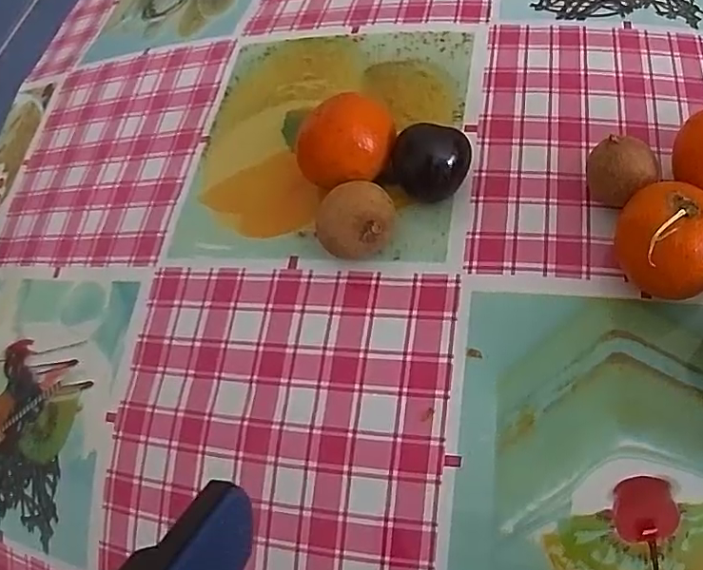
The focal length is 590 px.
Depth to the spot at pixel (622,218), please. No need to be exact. 6 inches
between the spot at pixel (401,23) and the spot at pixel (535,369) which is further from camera the spot at pixel (401,23)
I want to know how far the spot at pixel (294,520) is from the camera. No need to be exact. 7 inches
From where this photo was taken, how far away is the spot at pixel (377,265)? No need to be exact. 8 inches
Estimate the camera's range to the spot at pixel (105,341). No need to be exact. 9 inches
